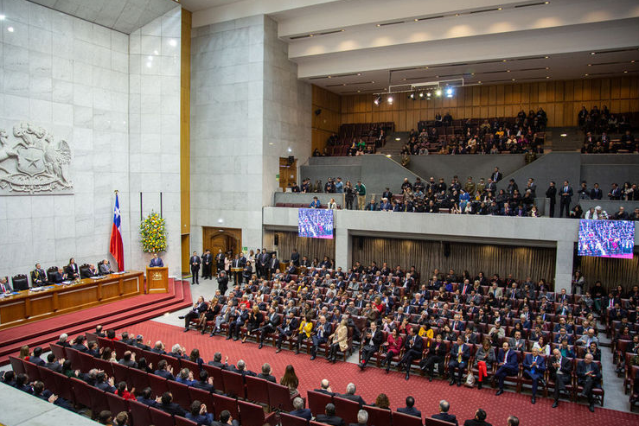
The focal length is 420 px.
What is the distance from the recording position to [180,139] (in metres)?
18.7

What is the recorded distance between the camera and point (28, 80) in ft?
44.5

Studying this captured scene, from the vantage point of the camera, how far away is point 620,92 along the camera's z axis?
2318cm

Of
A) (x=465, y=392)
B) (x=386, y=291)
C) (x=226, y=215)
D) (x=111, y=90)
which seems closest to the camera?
(x=465, y=392)

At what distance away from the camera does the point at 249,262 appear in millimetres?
17533

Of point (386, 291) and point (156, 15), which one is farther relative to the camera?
point (156, 15)

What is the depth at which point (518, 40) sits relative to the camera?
17942mm

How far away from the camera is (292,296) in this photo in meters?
13.4

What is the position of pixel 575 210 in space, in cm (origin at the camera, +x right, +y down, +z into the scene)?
(880, -9, 1480)

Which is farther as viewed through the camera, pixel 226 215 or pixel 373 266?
pixel 226 215

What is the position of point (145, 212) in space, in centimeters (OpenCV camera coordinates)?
(-700, -3, 1693)

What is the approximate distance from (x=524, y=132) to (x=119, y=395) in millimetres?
21538

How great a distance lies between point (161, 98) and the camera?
1713cm

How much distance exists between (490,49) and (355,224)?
956cm

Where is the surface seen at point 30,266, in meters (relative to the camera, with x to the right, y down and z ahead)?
(-9.47, 1.76, 13.69)

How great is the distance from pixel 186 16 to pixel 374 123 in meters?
12.7

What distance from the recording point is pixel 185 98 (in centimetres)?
1970

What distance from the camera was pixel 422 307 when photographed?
1210cm

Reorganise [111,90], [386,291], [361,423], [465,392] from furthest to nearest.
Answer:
[111,90] > [386,291] > [465,392] > [361,423]

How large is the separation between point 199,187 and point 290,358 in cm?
1182

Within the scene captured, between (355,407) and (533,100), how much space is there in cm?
2369

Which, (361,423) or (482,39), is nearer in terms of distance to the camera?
(361,423)

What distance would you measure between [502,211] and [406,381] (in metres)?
8.66
